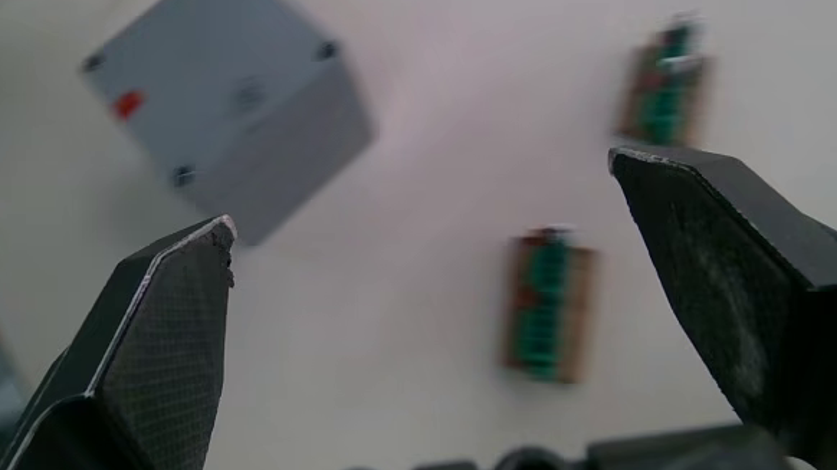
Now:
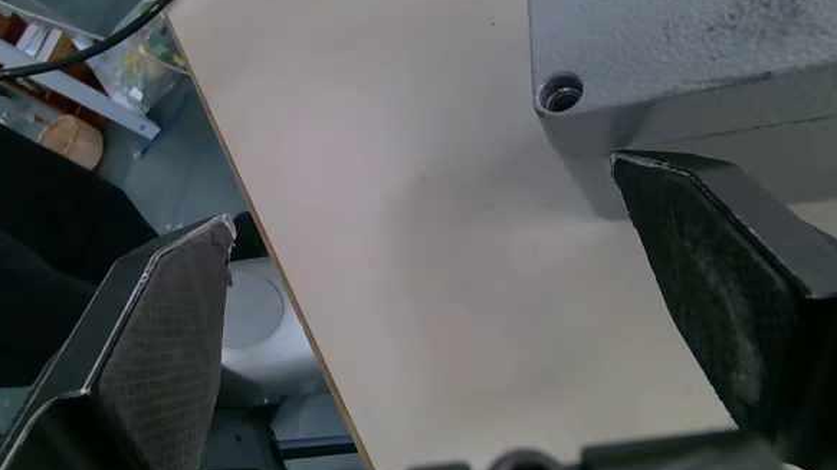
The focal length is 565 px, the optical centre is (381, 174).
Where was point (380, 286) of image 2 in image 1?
[50, 267]
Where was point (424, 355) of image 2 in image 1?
[78, 308]
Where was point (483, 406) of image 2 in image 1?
hidden
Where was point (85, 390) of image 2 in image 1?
on the gripper
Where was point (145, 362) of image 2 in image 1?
on the gripper
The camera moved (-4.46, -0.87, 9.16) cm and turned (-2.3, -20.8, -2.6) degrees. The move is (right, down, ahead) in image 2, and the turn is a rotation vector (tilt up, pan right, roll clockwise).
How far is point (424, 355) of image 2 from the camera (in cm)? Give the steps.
In image 1: (78, 308)
Lens distortion: small
With the camera's turn undone = (78, 308) rotated by (2.3, 20.8, 2.6) degrees = (304, 263)
Disparity in x = 304 - 424 = -120 px
Pixels from centre = 304 - 381 = -77 px
Depth = (focal length * move right - pixels from centre * move ahead) / disparity = (565 * (-4.46) - (-77) * 9.16) / (-120) = (-2519.9 - (-705.32)) / (-120) = -1814.58 / (-120) = 15.1 cm
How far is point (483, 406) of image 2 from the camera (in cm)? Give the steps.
In image 1: hidden, so can't triangulate
Estimated depth ≈ 13.4 cm
